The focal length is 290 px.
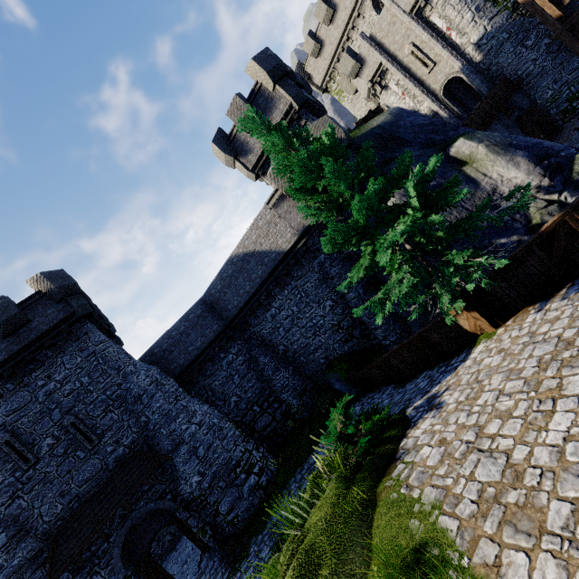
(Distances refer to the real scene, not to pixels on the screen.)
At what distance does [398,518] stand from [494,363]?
3953 mm

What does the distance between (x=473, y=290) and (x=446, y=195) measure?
8.78 feet

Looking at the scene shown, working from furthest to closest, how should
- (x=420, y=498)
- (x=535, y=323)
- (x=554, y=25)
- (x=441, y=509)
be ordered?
(x=554, y=25) > (x=535, y=323) > (x=420, y=498) > (x=441, y=509)

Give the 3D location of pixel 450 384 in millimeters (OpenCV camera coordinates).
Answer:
(4063, 2415, 7324)

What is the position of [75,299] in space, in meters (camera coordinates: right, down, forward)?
(-12.18, 0.59, 16.48)

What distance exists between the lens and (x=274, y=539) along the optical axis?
11.4 meters

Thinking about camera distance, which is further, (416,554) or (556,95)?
(556,95)

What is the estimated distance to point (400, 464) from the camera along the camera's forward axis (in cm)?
573

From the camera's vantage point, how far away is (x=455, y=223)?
8.54 m

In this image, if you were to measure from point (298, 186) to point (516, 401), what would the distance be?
25.8 feet

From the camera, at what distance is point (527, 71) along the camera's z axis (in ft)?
65.8

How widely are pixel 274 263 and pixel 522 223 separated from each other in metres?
11.3

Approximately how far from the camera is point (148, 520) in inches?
596

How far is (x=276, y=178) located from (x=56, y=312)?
1399cm

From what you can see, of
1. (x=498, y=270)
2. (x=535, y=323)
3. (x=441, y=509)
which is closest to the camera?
(x=441, y=509)

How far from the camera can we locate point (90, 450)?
1460 centimetres

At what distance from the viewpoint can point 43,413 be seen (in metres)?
14.6

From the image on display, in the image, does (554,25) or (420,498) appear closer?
(420,498)

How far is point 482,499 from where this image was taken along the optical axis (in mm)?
3918

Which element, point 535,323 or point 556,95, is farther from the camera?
point 556,95

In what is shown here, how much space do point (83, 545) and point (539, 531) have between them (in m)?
17.3

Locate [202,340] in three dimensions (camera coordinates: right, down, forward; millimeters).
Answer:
(-5838, 3418, 19359)

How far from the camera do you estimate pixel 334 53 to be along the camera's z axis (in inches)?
1181
